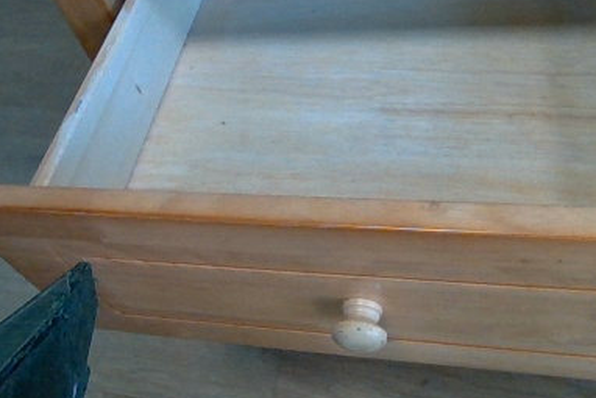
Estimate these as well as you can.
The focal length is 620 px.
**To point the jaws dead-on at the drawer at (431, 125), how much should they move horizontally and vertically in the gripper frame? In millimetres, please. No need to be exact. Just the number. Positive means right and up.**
[80, -116]

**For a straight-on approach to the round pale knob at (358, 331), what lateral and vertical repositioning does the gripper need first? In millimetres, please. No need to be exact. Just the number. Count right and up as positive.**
[23, -141]

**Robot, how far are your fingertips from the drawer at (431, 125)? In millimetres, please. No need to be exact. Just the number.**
300

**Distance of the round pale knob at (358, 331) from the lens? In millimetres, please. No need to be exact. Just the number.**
275

